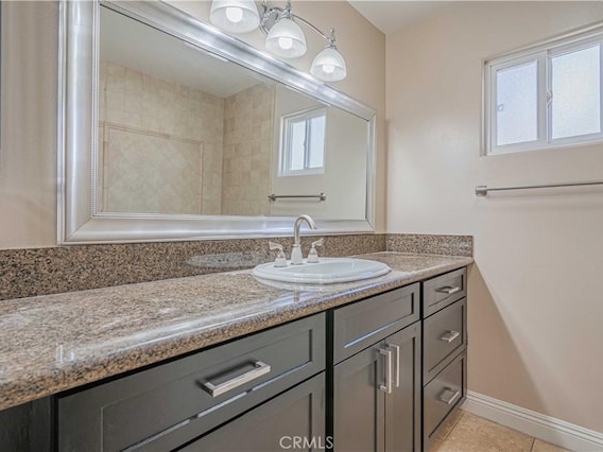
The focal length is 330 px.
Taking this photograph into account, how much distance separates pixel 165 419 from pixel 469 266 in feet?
5.90

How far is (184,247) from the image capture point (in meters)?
1.20

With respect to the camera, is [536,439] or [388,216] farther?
[388,216]

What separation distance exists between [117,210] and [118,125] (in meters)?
0.27

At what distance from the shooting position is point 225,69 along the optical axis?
1347 mm

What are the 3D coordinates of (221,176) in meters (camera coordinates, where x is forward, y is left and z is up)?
(1.35, 0.33, 0.20)

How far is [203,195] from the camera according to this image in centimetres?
129

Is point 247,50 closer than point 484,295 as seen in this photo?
Yes

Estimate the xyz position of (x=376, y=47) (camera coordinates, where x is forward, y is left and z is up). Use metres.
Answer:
(2.22, -0.51, 1.21)

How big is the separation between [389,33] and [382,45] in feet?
0.29

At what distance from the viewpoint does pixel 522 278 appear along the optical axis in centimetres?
173

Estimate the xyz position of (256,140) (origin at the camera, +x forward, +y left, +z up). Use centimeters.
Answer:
(147, 20, 38)

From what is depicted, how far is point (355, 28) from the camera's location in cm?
203

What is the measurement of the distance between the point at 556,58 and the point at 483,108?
394mm

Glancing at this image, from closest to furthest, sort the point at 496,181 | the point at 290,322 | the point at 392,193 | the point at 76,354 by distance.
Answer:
the point at 76,354 < the point at 290,322 < the point at 496,181 < the point at 392,193

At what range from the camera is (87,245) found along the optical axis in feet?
3.20

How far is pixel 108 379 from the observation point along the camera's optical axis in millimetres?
546

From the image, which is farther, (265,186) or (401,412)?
(265,186)

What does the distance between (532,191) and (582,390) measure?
0.99m

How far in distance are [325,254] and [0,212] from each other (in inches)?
52.3

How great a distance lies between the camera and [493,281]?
1.83 metres

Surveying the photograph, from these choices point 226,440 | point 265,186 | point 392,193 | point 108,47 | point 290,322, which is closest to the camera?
point 226,440

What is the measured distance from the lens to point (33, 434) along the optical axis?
58cm
